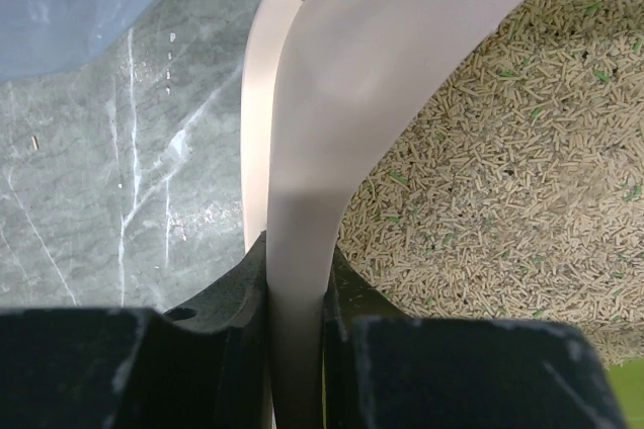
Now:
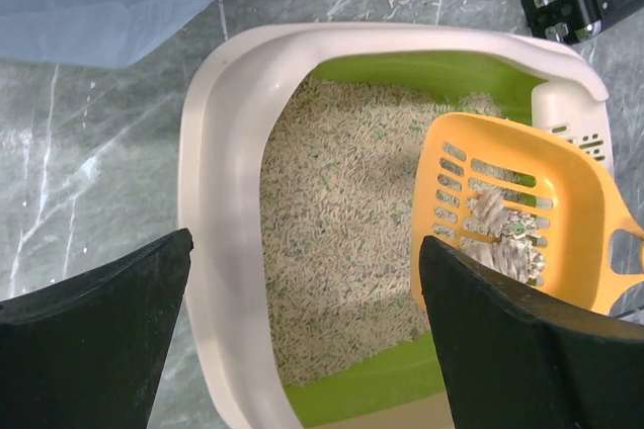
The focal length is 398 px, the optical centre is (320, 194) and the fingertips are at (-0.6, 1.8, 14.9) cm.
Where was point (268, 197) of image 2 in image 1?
[394, 176]
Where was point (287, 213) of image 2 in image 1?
[422, 196]
